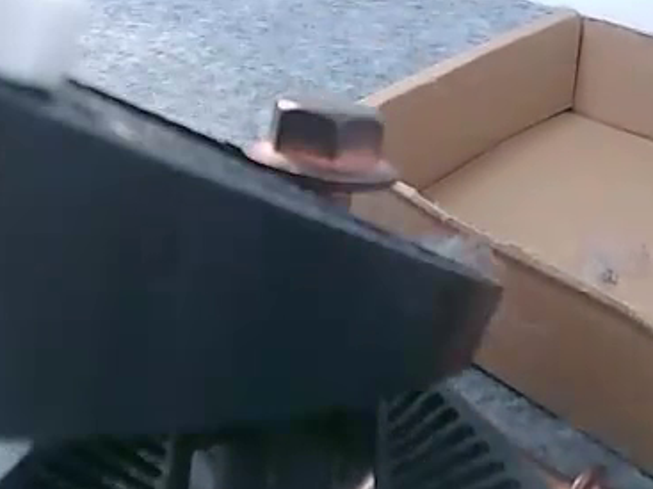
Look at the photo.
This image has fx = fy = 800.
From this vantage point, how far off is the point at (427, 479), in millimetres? Around 91mm
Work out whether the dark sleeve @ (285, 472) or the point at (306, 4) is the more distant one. The point at (306, 4)
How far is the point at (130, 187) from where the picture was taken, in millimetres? Around 55mm
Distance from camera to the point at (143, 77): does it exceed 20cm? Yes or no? Yes
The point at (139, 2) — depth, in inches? Around 16.6in
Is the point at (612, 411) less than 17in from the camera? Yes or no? Yes
